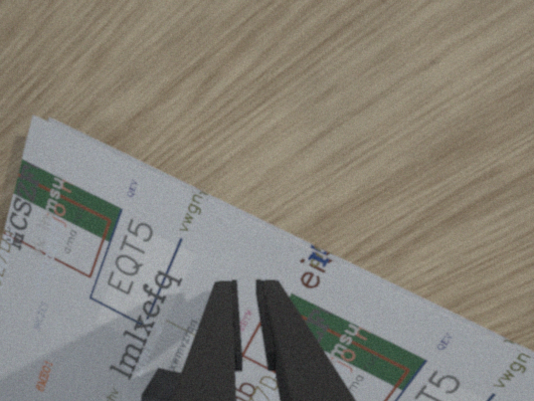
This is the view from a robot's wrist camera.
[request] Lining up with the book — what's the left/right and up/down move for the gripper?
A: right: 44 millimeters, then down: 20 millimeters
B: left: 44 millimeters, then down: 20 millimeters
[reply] B
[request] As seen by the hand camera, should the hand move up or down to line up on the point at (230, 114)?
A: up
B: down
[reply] A
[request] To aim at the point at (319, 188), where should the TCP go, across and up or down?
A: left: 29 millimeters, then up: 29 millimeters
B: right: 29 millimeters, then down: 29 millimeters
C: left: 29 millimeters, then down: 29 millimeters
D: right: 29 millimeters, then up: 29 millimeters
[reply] D
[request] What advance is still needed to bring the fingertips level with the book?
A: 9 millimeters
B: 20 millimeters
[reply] B
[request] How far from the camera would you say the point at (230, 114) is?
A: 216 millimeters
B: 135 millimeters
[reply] B
